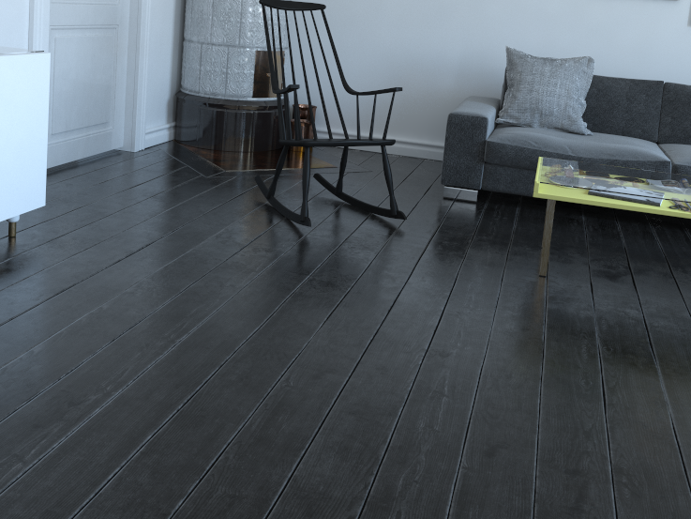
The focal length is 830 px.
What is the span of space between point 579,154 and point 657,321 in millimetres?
1504

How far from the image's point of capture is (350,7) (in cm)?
552

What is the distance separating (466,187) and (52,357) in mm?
2685

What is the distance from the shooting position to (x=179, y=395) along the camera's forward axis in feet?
7.22

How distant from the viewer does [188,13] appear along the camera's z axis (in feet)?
17.1

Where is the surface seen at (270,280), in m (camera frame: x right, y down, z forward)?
(-0.27, 0.07, 3.08)

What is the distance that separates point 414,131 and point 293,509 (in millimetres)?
4136

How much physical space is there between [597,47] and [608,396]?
341 centimetres

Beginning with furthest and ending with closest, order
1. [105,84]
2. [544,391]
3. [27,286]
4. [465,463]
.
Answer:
[105,84]
[27,286]
[544,391]
[465,463]

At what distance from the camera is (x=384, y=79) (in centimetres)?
560

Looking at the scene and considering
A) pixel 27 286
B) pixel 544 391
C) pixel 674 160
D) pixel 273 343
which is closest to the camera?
pixel 544 391

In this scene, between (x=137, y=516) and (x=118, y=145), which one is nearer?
(x=137, y=516)

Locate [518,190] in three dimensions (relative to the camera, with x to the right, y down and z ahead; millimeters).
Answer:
(929, -372, 4436)

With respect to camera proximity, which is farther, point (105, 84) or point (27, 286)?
point (105, 84)

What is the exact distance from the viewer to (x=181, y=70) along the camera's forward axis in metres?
5.50

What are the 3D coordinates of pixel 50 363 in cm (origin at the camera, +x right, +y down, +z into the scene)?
(-79, 27, 231)

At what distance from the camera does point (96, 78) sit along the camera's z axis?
460 centimetres

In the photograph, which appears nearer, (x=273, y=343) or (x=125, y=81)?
(x=273, y=343)

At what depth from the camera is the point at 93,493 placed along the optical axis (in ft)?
5.86

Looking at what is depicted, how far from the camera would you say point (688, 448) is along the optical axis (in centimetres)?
217

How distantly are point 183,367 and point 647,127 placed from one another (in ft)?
11.6

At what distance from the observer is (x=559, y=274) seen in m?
3.43

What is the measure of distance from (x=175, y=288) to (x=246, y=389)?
2.51ft
